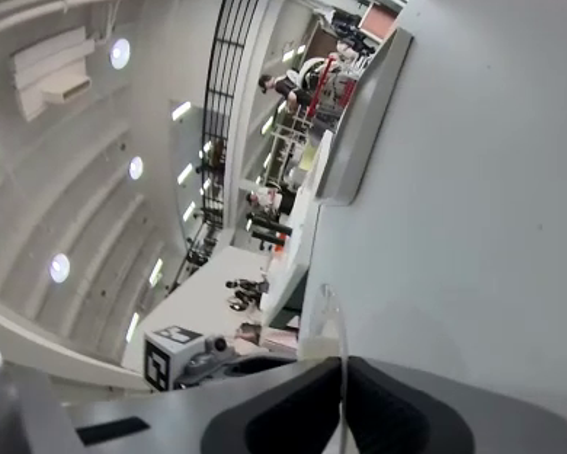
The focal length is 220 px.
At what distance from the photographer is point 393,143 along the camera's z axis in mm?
266

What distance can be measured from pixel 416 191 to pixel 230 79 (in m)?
6.10

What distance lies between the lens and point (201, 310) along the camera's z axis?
4671 millimetres

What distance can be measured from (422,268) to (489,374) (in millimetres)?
92

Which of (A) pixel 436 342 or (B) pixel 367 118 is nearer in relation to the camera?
(A) pixel 436 342

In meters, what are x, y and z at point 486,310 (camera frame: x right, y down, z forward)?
(0.105, 0.043, 0.078)

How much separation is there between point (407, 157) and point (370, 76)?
452 mm

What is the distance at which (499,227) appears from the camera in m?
0.08

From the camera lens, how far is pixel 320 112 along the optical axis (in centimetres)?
183.2

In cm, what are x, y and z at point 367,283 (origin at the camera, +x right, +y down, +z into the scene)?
(9.3, 6.4, 23.0)

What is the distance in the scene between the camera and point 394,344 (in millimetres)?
147

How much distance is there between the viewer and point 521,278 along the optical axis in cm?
6.4

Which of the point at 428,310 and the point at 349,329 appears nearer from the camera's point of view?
the point at 428,310

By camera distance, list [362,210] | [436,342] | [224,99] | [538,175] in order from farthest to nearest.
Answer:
[224,99]
[362,210]
[436,342]
[538,175]

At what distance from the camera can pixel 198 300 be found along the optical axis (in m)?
4.88

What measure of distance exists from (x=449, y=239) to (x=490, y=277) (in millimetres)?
45

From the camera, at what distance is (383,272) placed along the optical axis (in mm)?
201

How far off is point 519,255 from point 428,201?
99 millimetres

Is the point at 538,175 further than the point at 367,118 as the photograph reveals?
No

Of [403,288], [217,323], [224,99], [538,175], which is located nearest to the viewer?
[538,175]

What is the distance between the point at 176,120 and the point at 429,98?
663.5cm

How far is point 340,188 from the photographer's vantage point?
0.35 metres

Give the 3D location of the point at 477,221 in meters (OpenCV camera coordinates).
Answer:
(0.118, -0.006, 0.101)
